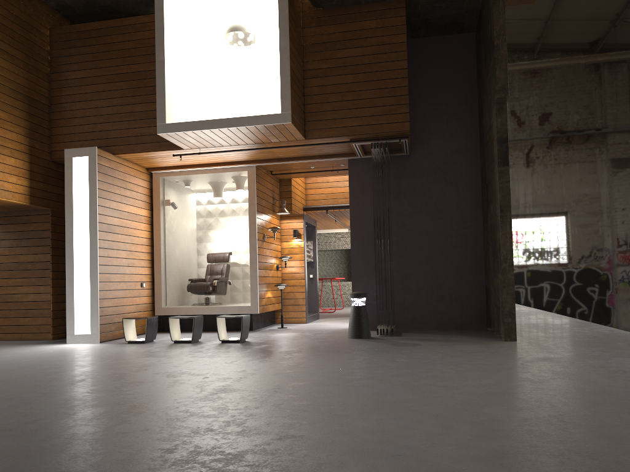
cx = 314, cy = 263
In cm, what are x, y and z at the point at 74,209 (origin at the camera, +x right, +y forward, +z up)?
(-380, 860, 84)

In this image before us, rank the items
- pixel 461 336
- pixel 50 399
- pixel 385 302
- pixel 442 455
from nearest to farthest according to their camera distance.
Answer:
1. pixel 442 455
2. pixel 50 399
3. pixel 461 336
4. pixel 385 302

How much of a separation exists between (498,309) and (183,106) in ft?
18.5

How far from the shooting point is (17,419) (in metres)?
3.57

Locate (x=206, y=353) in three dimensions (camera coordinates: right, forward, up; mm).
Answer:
(-1366, 6852, -1131)

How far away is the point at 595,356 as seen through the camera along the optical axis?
566 cm

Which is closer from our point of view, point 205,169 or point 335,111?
point 335,111

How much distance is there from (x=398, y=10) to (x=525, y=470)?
7.51 m

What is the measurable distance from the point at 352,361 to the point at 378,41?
509 centimetres

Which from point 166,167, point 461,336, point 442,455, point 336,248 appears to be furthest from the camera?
point 336,248

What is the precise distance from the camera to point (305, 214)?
1281 cm

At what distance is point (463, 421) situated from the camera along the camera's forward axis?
10.5 feet

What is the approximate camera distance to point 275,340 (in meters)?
8.12

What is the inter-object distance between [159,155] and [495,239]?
559cm

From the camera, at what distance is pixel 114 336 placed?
8.86 metres

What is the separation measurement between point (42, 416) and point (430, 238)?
705 centimetres

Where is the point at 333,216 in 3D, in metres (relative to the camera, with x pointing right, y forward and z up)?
(0.46, 13.82, 1.18)

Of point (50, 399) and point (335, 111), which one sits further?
point (335, 111)

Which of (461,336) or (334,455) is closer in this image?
(334,455)

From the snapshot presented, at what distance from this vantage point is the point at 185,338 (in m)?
8.21

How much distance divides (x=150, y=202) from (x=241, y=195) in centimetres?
212

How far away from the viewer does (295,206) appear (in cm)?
1182

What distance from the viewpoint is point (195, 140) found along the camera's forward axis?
829 cm
